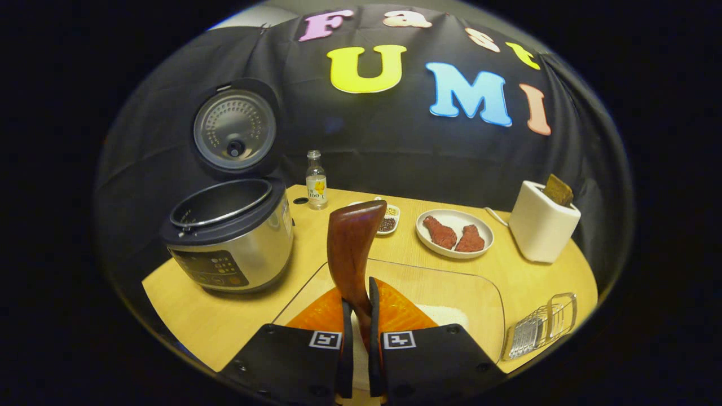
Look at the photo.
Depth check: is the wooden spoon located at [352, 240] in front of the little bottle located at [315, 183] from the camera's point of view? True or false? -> True.
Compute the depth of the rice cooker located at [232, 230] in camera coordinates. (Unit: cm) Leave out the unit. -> 18.7
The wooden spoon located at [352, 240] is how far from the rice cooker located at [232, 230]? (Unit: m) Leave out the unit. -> 0.193
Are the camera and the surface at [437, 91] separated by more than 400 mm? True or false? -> True.
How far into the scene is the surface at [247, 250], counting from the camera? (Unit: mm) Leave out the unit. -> 207
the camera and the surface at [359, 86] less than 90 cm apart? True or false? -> True.
